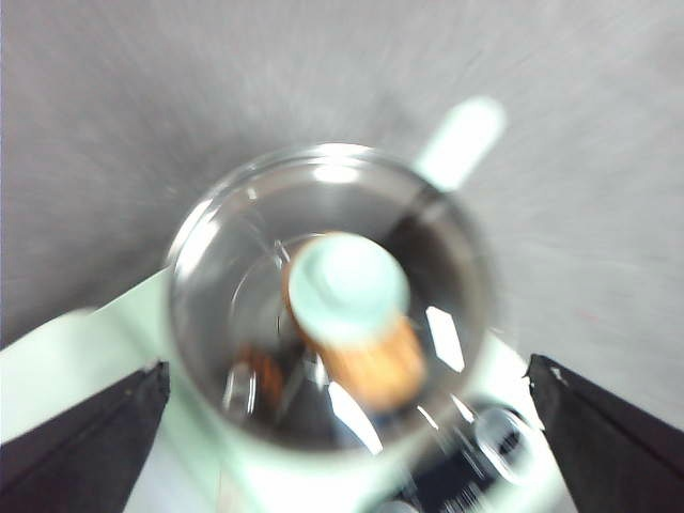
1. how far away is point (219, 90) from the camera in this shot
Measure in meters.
0.414m.
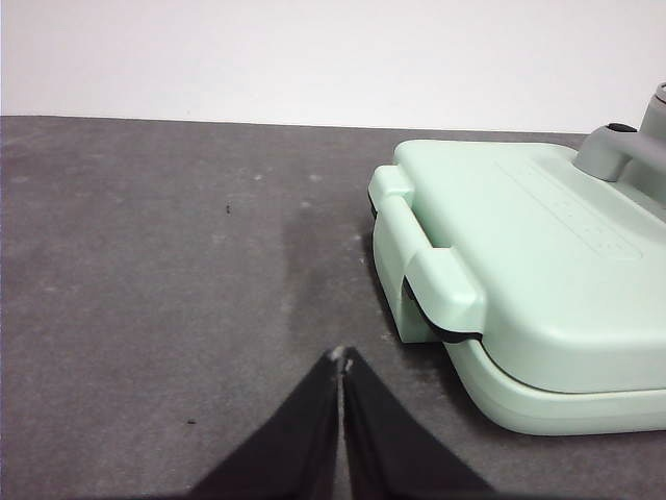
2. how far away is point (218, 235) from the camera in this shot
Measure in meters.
0.414m.
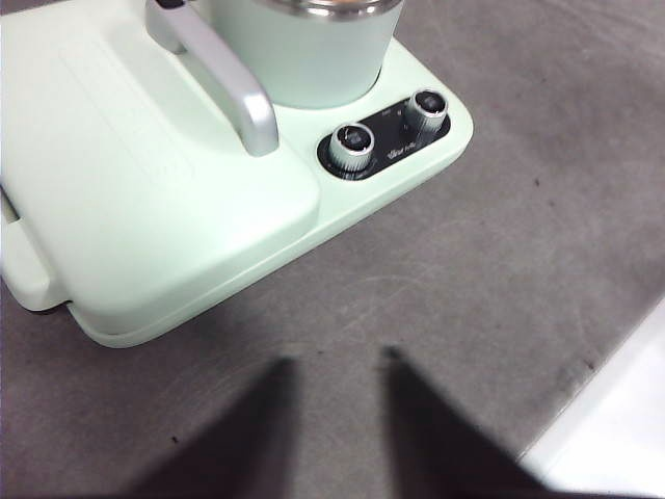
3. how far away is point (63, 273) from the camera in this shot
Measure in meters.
0.260m.
